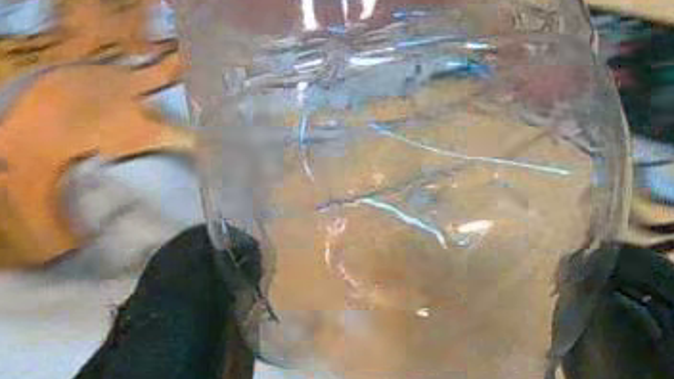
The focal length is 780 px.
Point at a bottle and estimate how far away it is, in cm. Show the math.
Location: (406, 111)
Edges: (217, 245), (627, 148)
Apparent span = √((627 − 217)² + (245 − 148)²) = 421 px
True span ≈ 4.7 cm
Distance = focal length × true span ÷ apparent span = 780 × 4.7 ÷ 421 = 8.7 cm
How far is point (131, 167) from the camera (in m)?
0.396
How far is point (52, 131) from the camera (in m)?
0.423
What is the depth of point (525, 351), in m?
0.082
